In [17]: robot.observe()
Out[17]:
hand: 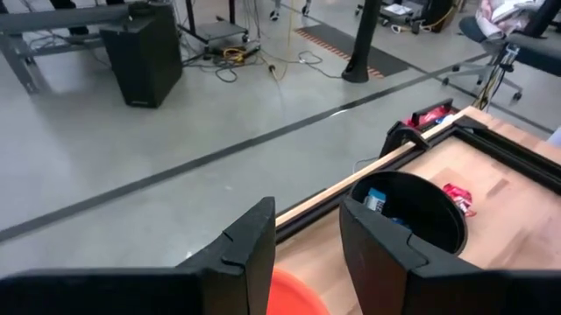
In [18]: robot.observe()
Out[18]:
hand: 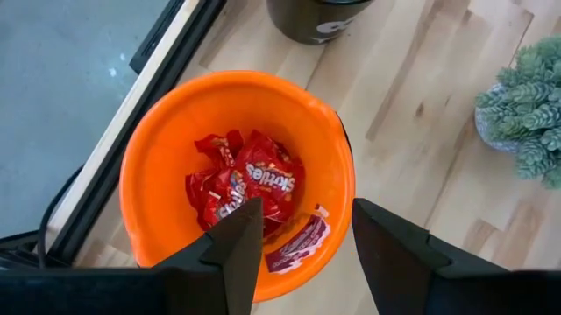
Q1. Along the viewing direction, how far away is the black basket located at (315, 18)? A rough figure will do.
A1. The distance from the camera to the black basket located at (315, 18) is 1 foot.

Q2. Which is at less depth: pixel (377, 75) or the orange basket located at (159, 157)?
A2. Out of pixel (377, 75) and the orange basket located at (159, 157), closest to the camera is the orange basket located at (159, 157).

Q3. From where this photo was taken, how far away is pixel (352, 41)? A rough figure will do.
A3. The distance from the camera to pixel (352, 41) is 1 foot.

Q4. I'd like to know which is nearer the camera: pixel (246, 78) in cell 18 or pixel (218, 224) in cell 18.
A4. Looking at pixel (246, 78) in cell 18 and pixel (218, 224) in cell 18, what sits nearer the lens is pixel (218, 224) in cell 18.

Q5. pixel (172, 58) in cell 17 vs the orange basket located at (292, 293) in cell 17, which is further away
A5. Measured from the camera, the farther of pixel (172, 58) in cell 17 and the orange basket located at (292, 293) in cell 17 is pixel (172, 58) in cell 17.

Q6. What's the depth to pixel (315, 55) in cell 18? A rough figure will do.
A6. The camera is separated from pixel (315, 55) in cell 18 by 1 foot.

